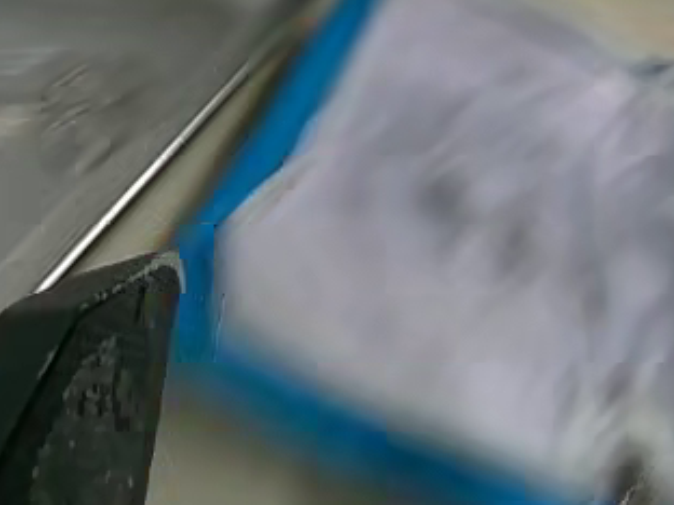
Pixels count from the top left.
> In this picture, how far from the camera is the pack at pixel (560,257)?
Roughly 18.0 cm.
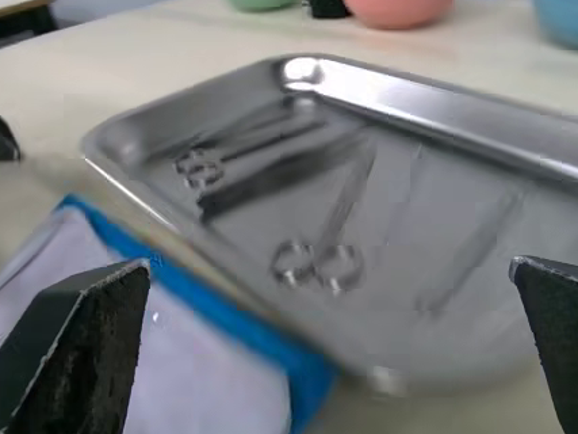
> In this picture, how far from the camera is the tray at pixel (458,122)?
Roughly 31.9 cm.
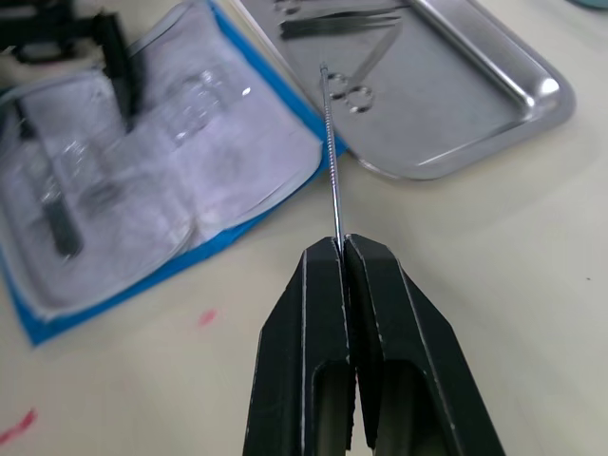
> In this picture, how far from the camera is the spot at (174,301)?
Roughly 18.4 cm.
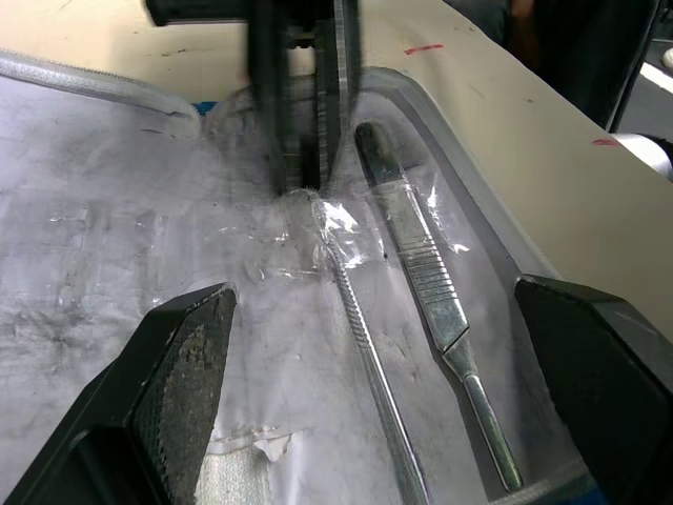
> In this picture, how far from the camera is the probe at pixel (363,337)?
Roughly 9.5 cm.
